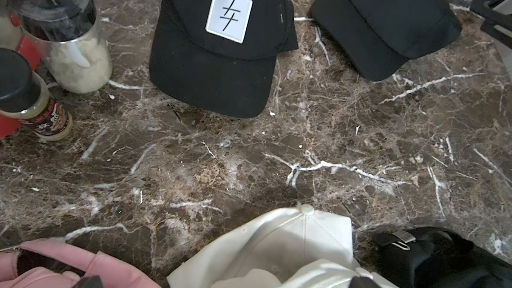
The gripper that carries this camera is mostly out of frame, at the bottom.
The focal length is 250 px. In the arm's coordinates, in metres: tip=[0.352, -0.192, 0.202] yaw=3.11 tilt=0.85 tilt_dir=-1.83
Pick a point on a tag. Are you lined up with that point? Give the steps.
Tag: pixel (229, 15)
Where the gripper would land, going straight down: (182, 259)
Error right in the image ≈ 0.038 m
Error up in the image ≈ 0.258 m
Image right, in the arm's axes = (cos(yaw), sin(yaw)) = (cos(3.11), sin(3.11)) = (-1.000, 0.032)
Image up, in the arm's axes = (-sin(yaw), cos(yaw)) = (-0.032, -1.000)
Move = error right · image right + error up · image up = 0.038 · (-1.000, 0.032) + 0.258 · (-0.032, -1.000) = (-0.046, -0.257) m
Goal = tip + move = (0.352, -0.192) + (-0.046, -0.257) = (0.306, -0.449) m
Length of the move = √((-0.046)² + (-0.257)²) = 0.261 m
Lined up (within 0.02 m)? 0.261 ≥ 0.02, so no
